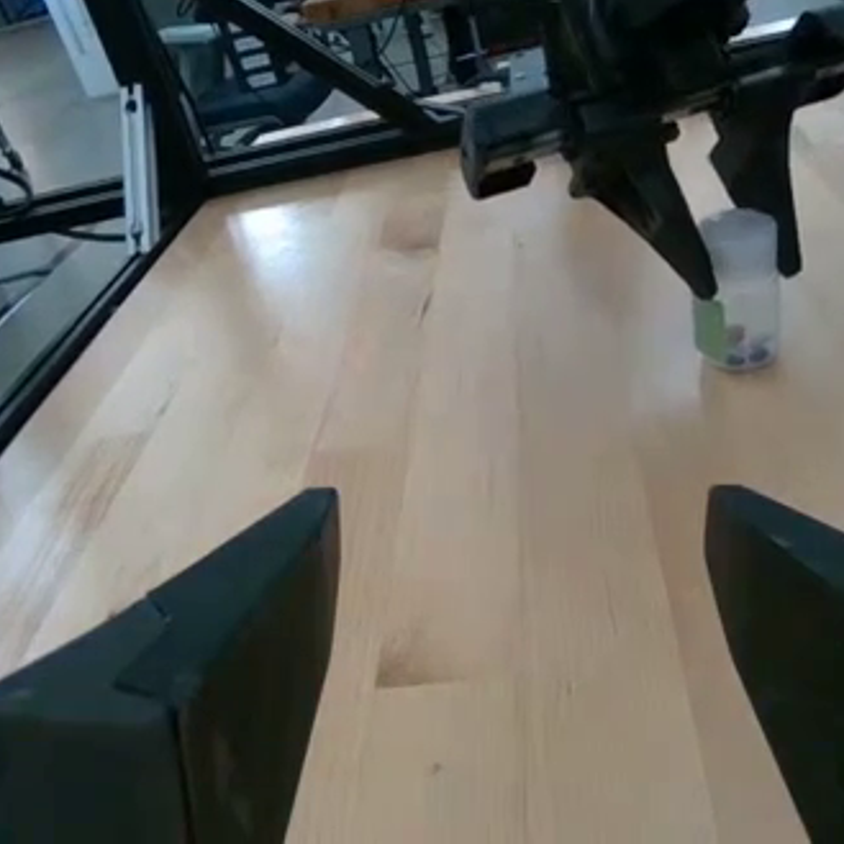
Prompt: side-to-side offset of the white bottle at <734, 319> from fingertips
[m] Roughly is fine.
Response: 0.10m right

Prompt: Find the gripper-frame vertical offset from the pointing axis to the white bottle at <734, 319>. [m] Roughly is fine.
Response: 0.04m down

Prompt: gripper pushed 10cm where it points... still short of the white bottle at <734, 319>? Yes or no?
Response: Yes

